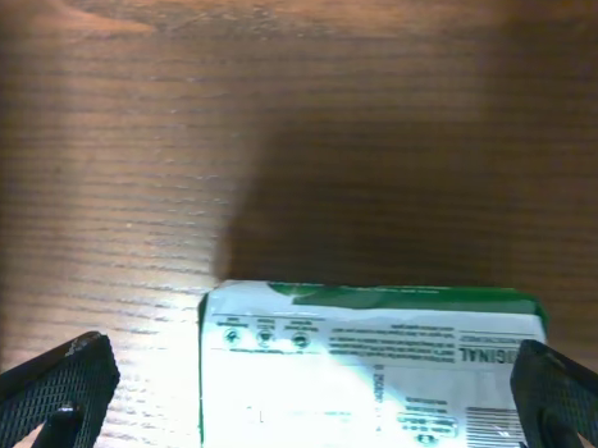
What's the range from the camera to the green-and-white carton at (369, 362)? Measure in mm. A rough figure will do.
Around 103 mm

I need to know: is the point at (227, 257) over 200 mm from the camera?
Nope

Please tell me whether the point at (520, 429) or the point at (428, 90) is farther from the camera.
The point at (428, 90)

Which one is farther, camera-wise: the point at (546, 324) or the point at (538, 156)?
The point at (538, 156)

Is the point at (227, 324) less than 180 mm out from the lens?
Yep

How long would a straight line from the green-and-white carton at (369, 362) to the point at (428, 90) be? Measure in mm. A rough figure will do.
Around 81 mm

